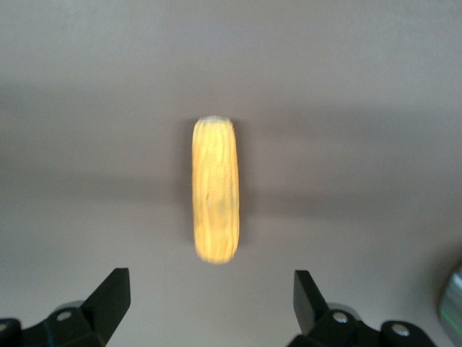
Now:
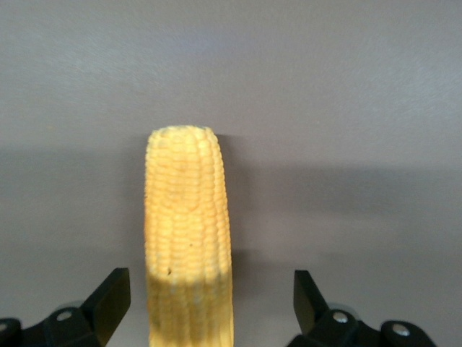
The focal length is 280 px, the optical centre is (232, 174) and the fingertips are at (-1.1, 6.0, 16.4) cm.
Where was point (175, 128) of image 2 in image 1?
[210, 122]
